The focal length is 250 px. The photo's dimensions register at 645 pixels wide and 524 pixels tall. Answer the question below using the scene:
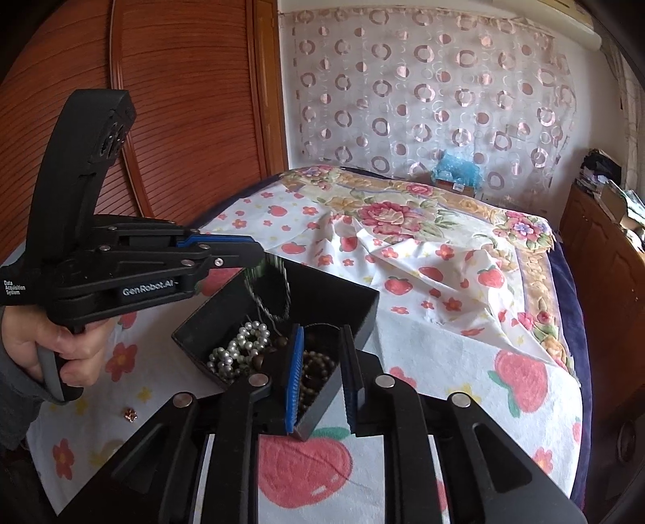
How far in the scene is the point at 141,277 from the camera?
85 mm

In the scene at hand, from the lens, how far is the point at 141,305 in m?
0.086

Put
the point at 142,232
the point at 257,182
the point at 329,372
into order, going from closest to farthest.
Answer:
the point at 142,232 → the point at 329,372 → the point at 257,182

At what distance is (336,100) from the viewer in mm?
1657

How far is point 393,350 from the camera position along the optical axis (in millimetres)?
219

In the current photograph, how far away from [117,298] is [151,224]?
3.68 inches

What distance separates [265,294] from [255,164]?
1138 millimetres

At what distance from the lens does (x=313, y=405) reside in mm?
137

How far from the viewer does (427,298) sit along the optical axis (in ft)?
1.987

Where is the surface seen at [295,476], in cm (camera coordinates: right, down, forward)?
(-1.9, 15.2, 13.7)

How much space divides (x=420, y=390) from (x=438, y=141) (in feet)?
6.189

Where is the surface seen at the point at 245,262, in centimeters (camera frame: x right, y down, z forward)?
(-5.3, -0.6, 16.7)

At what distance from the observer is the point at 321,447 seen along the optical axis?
156 mm

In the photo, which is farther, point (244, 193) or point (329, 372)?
point (244, 193)

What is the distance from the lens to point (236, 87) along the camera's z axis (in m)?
0.876

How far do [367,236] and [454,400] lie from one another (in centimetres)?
77.8

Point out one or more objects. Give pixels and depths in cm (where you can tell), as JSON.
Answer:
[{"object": "open black box", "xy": [347, 298], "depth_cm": 21.4}, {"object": "wardrobe", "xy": [182, 101], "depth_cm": 68.3}, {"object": "small gold earring", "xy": [130, 413], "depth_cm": 16.0}, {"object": "bedspread", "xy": [444, 363], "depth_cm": 20.2}, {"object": "white pearl string", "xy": [238, 351]}]

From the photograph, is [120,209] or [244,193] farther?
[244,193]
